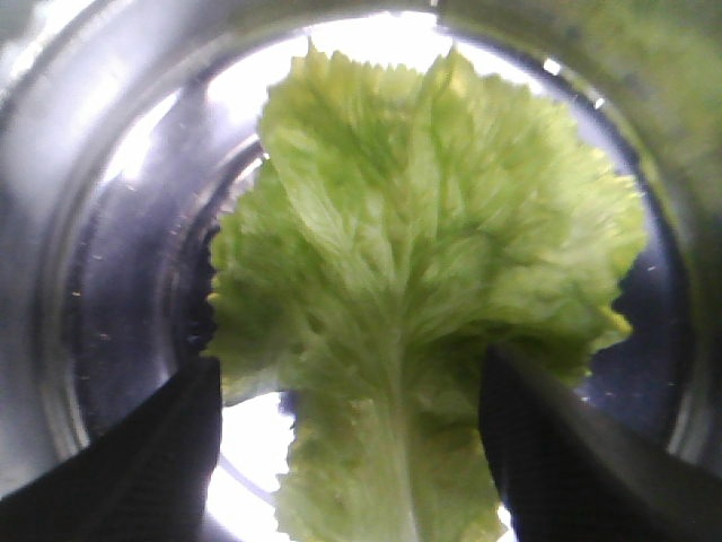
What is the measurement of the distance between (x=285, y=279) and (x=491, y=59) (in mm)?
79

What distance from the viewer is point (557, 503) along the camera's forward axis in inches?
3.31

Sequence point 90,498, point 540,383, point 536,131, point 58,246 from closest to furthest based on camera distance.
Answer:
point 90,498
point 540,383
point 536,131
point 58,246

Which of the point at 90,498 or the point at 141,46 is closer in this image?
the point at 90,498

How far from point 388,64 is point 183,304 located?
78mm

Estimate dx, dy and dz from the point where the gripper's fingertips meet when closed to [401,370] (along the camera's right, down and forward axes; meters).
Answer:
(0.012, -0.001, 0.009)

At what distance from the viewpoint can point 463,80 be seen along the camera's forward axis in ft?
0.381

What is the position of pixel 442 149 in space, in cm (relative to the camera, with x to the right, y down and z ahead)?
(2.0, -2.1, 11.9)

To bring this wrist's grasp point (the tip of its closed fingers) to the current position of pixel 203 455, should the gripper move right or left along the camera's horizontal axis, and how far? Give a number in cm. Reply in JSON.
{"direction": "left", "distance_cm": 2.7}

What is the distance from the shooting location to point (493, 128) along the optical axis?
0.389 ft

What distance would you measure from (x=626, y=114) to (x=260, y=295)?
10.2cm

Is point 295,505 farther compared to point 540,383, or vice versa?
point 295,505

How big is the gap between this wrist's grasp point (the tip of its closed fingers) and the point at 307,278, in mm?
26

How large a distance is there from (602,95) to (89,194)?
0.132m

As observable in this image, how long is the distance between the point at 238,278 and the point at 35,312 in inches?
2.09

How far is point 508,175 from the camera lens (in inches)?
4.78

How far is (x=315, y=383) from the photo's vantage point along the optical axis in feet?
0.435

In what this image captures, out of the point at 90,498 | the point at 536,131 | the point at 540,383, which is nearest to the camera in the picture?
the point at 90,498

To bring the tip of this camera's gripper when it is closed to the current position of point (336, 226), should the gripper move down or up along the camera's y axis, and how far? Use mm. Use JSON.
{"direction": "up", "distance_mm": 35}

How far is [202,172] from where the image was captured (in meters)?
0.143

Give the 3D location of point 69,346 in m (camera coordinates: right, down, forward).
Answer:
(-0.071, 0.025, 0.144)

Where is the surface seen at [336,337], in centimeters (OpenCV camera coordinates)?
(-0.3, 2.1, 12.9)

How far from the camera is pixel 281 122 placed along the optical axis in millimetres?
116

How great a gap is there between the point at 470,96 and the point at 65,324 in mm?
113

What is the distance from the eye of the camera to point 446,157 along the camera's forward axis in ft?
0.392

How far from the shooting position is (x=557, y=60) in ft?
0.468

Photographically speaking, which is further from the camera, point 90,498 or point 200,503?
point 200,503
